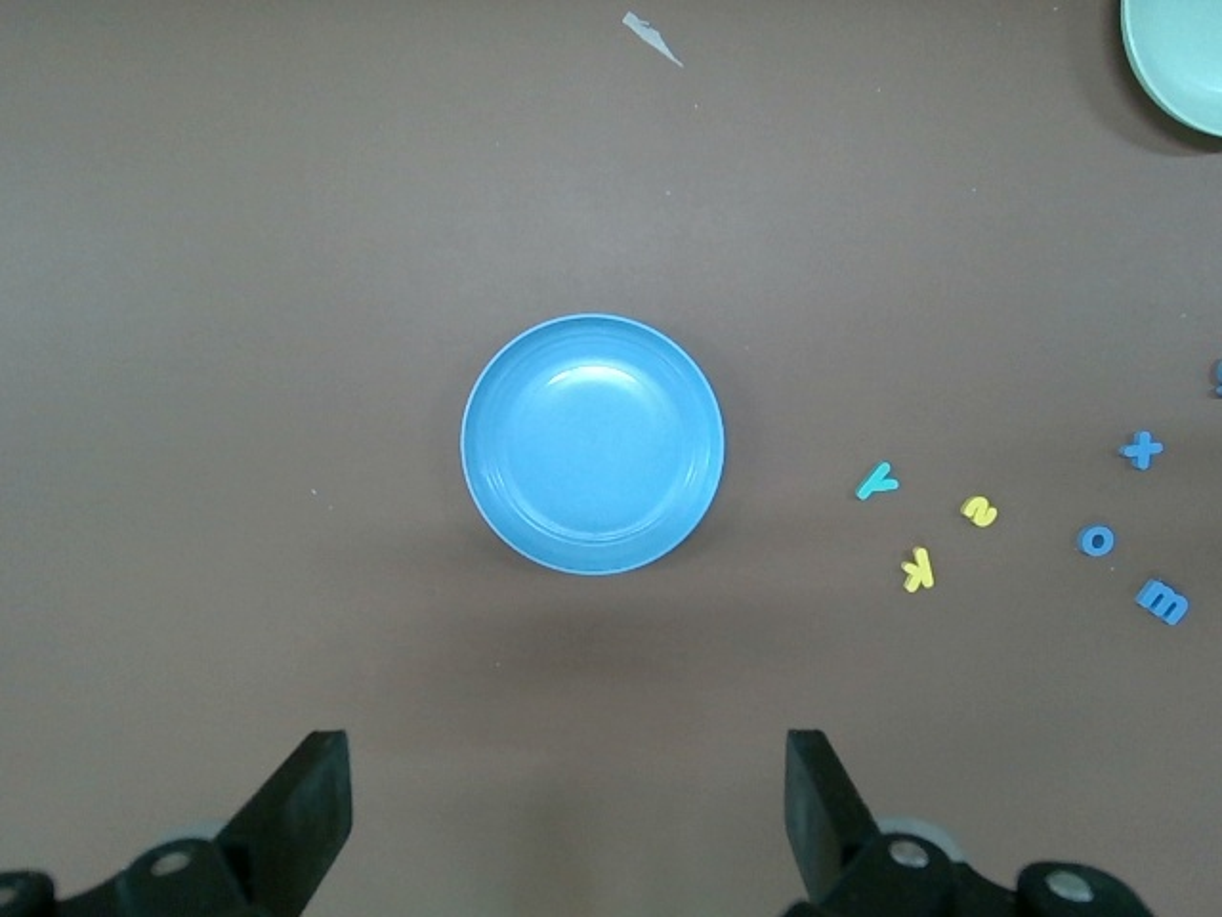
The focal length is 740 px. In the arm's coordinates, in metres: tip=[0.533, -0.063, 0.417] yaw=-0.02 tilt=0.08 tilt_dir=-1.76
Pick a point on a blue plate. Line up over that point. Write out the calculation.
Blue plate: pixel (592, 444)
Spot straight below the gripper: (611, 455)
Gap right in the picture ≈ -0.015 m
Gap up in the picture ≈ 0.009 m
Picture right, in the arm's axes = (cos(yaw), sin(yaw)) = (cos(-0.02), sin(-0.02)) = (1.000, -0.020)
Picture up, in the arm's axes = (-sin(yaw), cos(yaw)) = (0.020, 1.000)
Move = gap right * picture right + gap up * picture up = -0.015 * (1.000, -0.020) + 0.009 * (0.020, 1.000) = (-0.015, 0.009) m
New position = tip + move = (0.533, -0.063) + (-0.015, 0.009) = (0.518, -0.054) m
Length of the move = sqrt((-0.015)^2 + 0.009^2) = 0.017 m
Lined up to begin with (within 0.02 m)? 0.017 < 0.02, so yes
